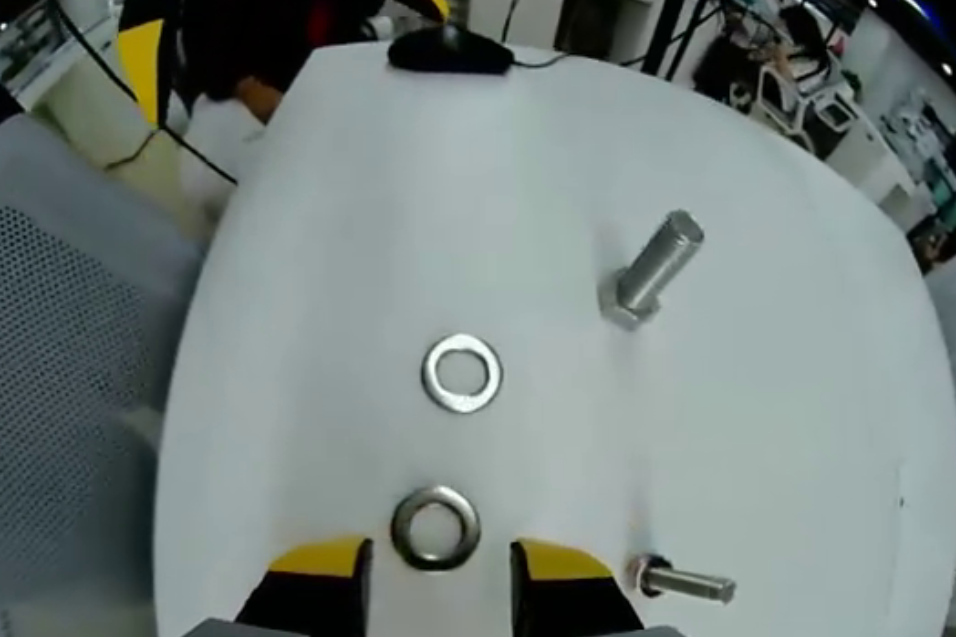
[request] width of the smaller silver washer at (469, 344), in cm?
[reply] Just about 3.5 centimetres.
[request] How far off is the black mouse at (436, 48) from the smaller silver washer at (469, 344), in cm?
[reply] Looks like 27.4 centimetres.
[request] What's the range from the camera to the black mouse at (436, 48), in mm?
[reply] Depth: 243 millimetres.
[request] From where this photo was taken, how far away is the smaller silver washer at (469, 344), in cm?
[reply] The smaller silver washer at (469, 344) sits about 17.3 centimetres away.
